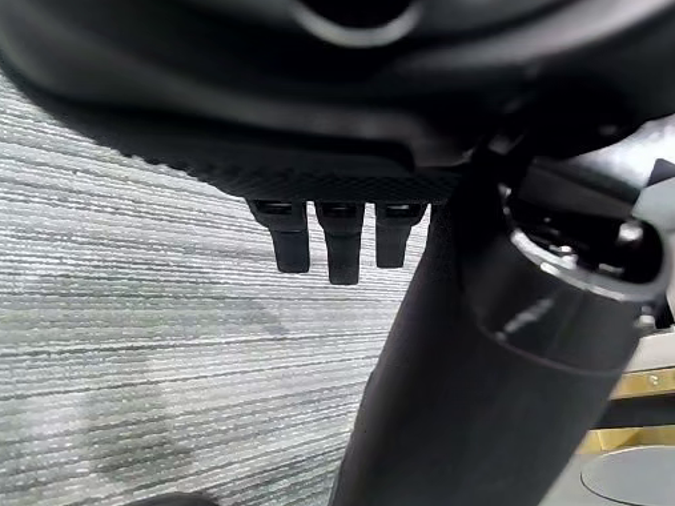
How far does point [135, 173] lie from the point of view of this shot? Roughly 11.2 in.
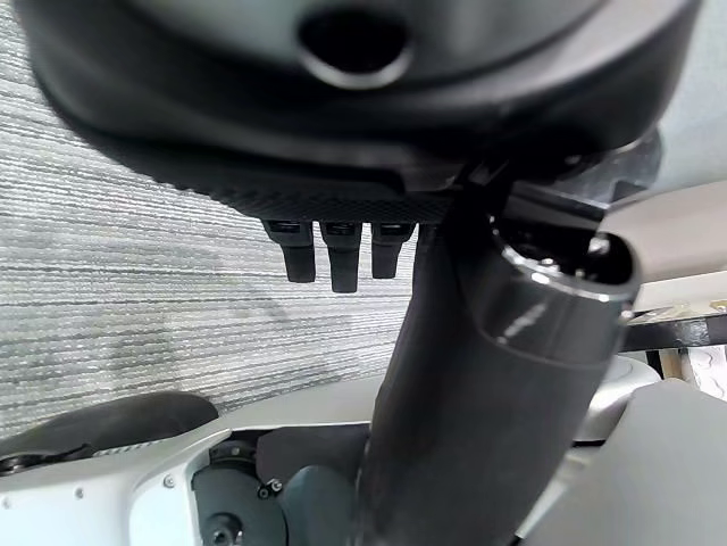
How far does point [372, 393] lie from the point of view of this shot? Roughly 4.9 in.
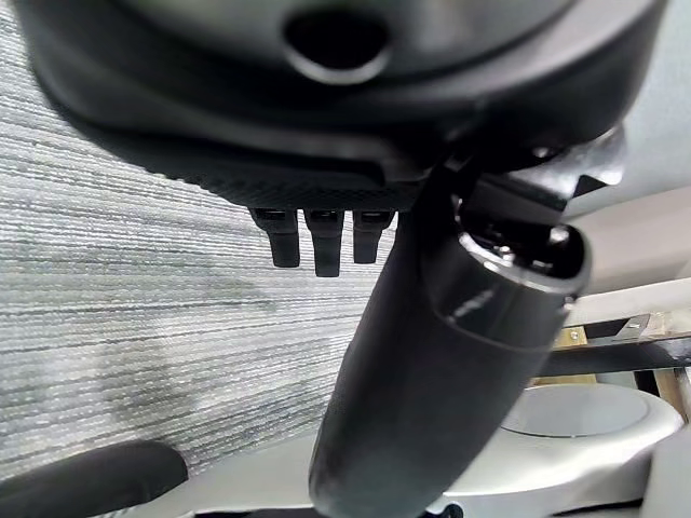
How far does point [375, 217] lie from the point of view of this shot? Roughly 4.2 in.
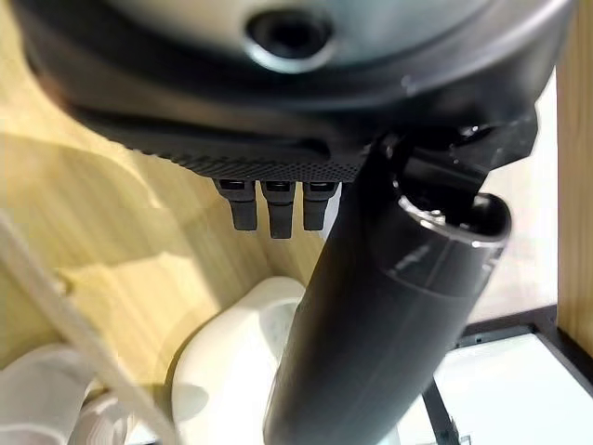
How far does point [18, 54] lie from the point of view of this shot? Roughly 5.7 in.
